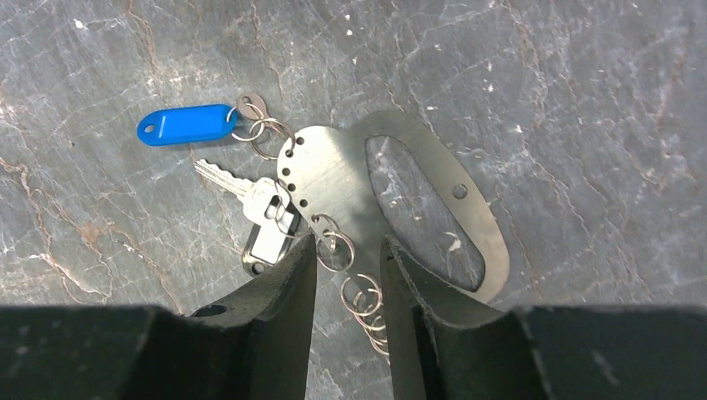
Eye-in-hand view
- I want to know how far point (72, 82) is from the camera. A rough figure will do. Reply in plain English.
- The z-distance from the camera to point (72, 82) is 7 in.
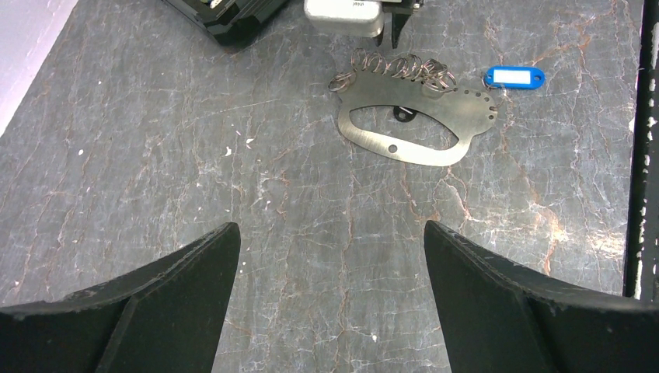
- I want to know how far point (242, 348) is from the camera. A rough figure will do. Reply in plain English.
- The z-distance from the camera to point (242, 348) is 11 in.
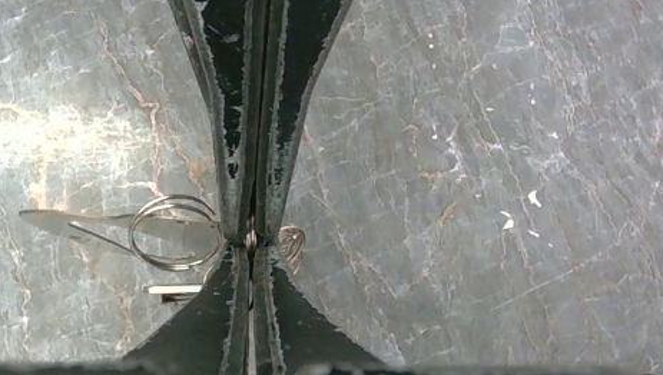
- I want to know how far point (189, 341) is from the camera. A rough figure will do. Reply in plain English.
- The z-distance from the camera to point (189, 341) is 3 in.
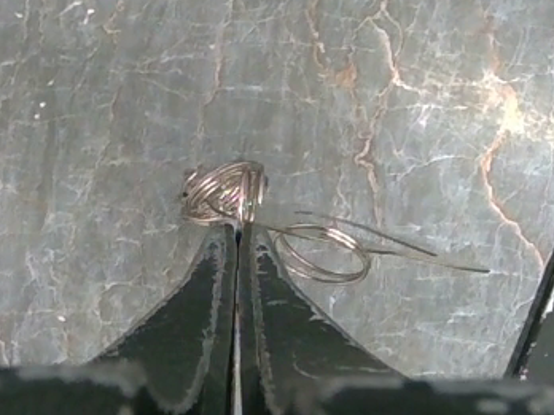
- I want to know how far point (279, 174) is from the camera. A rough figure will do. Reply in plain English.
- The z-distance from the camera to point (279, 174) is 15 in.
